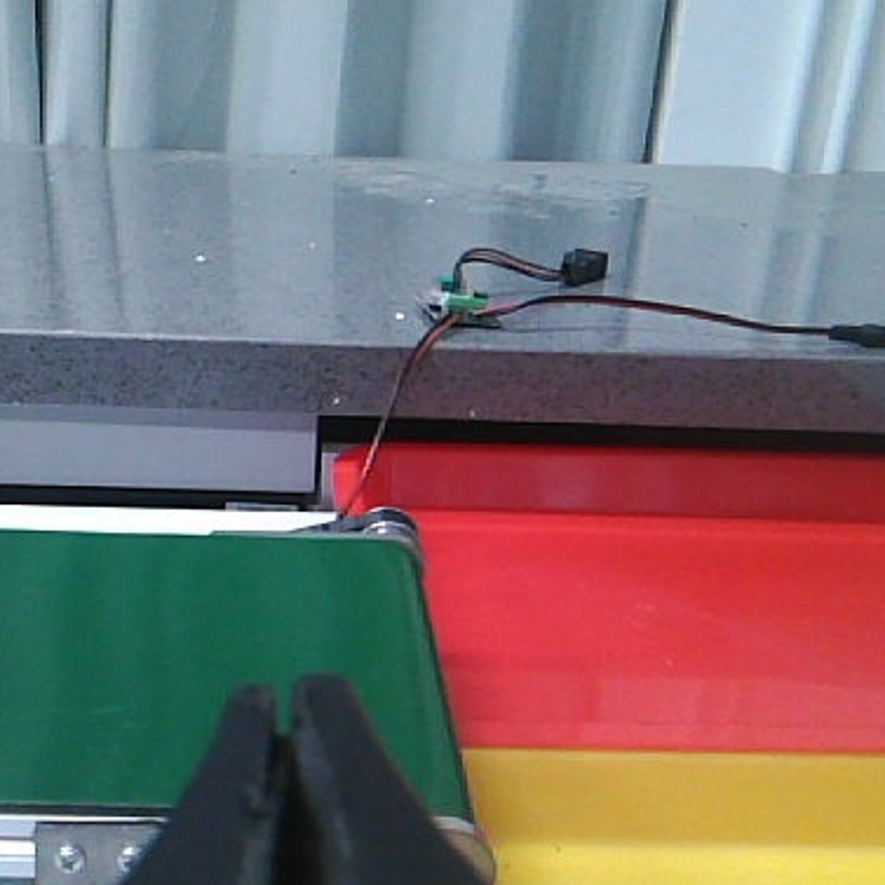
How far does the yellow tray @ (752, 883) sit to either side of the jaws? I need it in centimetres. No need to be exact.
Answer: 14 right
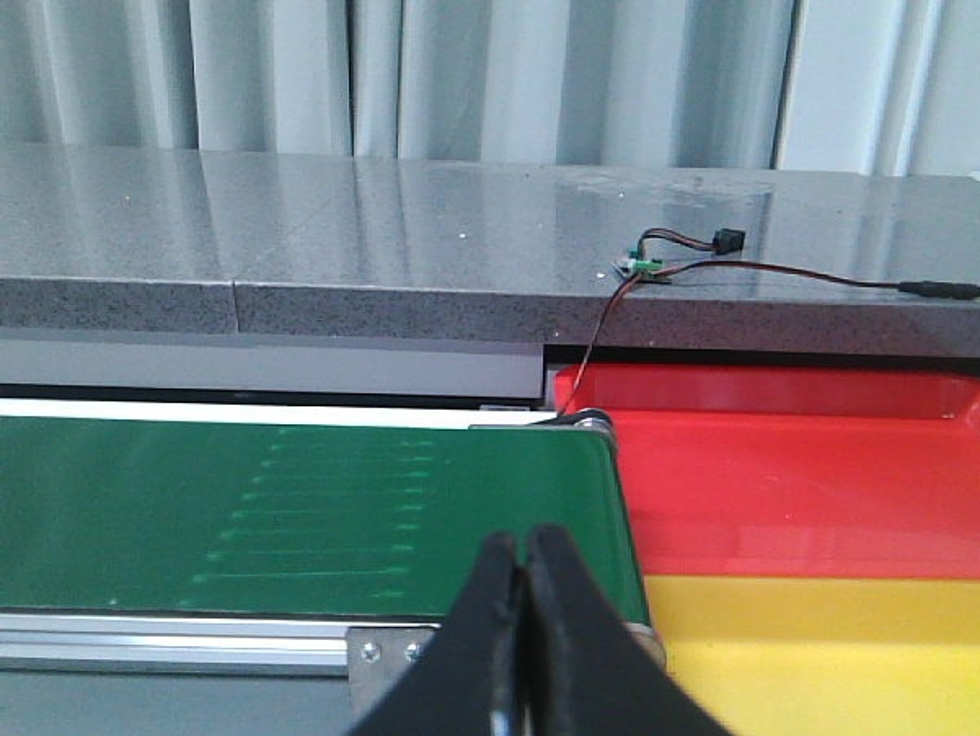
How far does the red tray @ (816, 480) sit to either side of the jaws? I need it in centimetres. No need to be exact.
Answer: 19 right
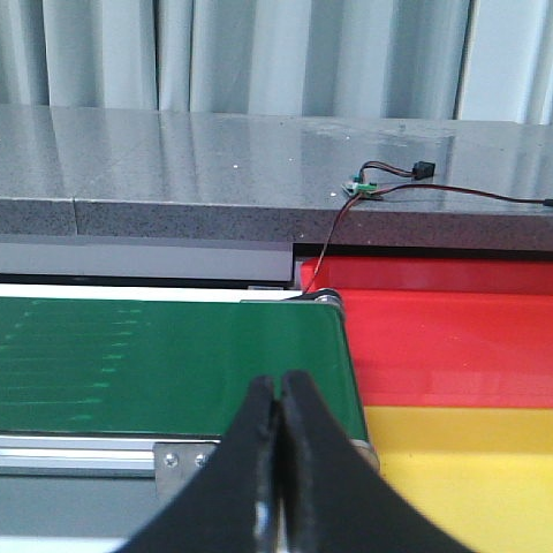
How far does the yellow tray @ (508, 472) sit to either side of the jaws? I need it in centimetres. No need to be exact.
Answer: 14 right
